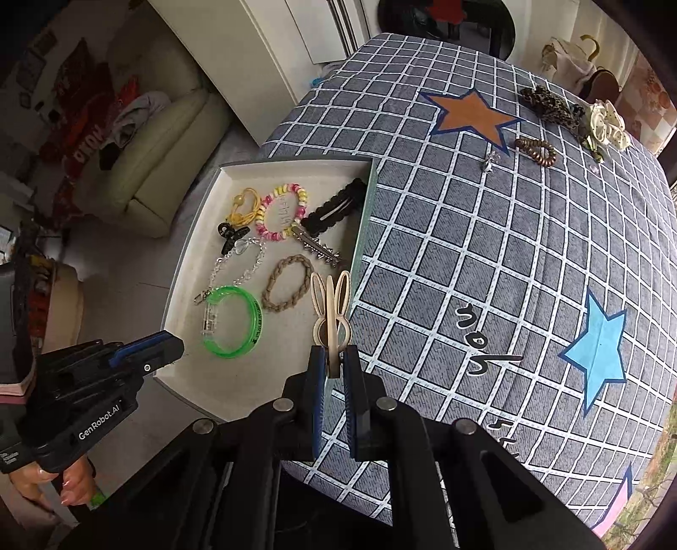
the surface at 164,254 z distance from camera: 112.2 centimeters.
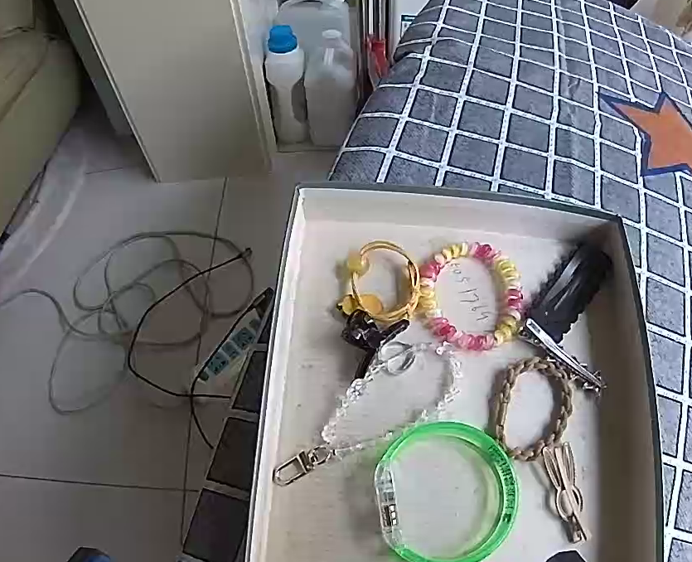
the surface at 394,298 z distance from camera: 30.7 centimeters.
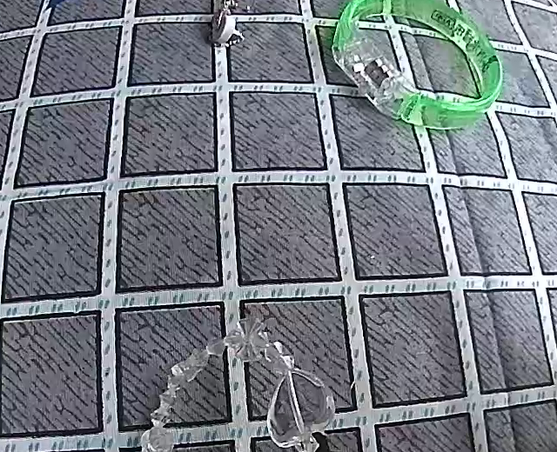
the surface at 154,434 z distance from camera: 14.8 centimeters.
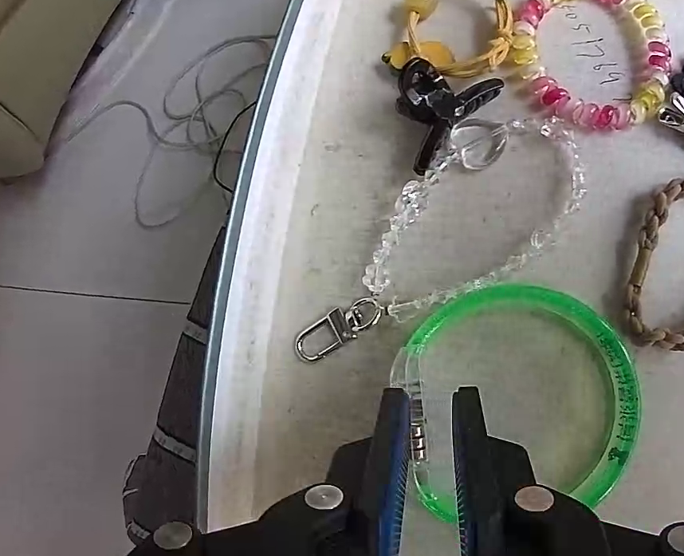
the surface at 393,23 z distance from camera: 18.3 centimeters.
